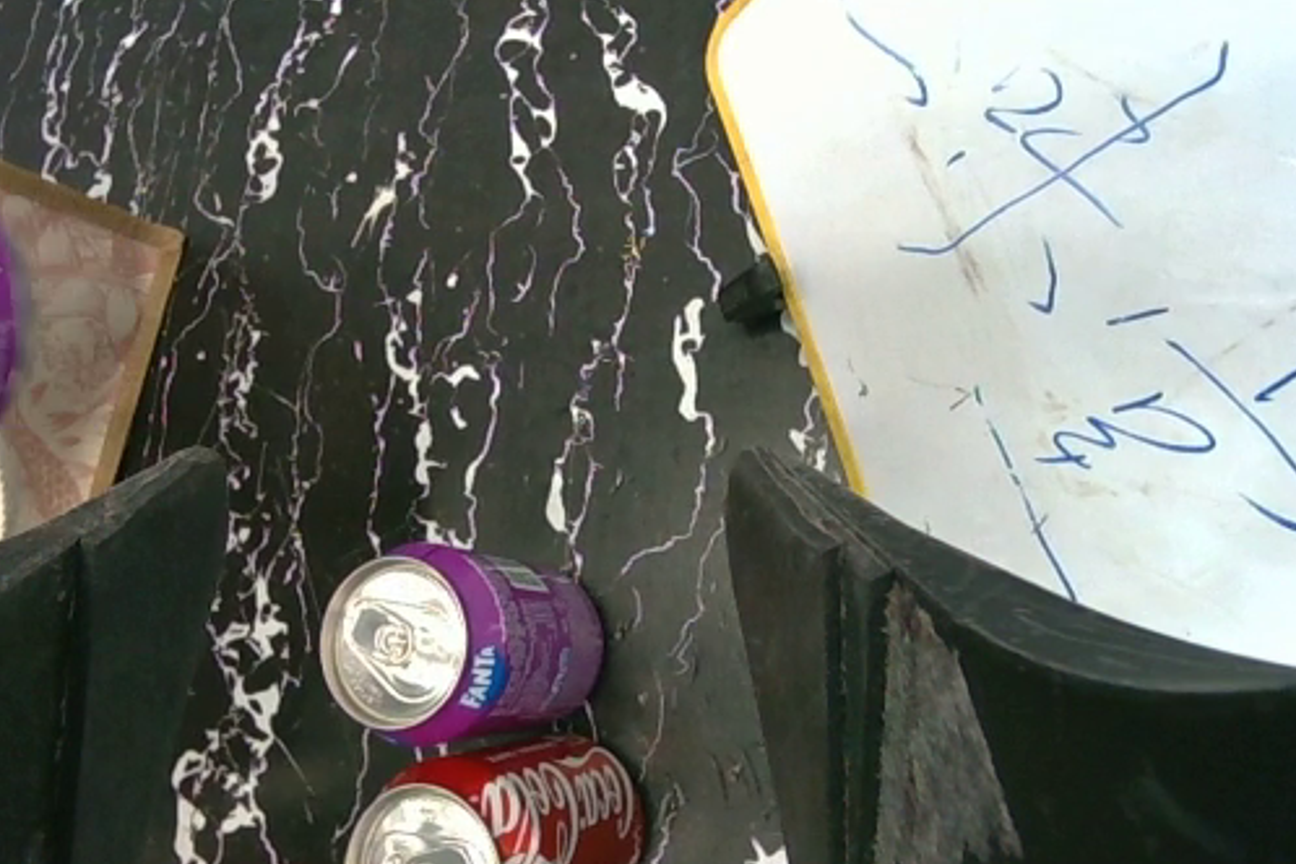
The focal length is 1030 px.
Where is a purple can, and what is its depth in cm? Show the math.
Location: (446, 641)
Edges: (438, 742), (483, 555)
Apparent span = √((483 − 438)² + (742 − 555)²) = 192 px
Actual span ≈ 6.0 cm
Distance = focal length × actual span ÷ apparent span = 1030 × 6.0 ÷ 192 = 32.2 cm
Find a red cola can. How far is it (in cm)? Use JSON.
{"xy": [487, 847], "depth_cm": 29.7}
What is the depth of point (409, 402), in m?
0.485
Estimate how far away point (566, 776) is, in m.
0.350
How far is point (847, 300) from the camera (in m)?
0.367
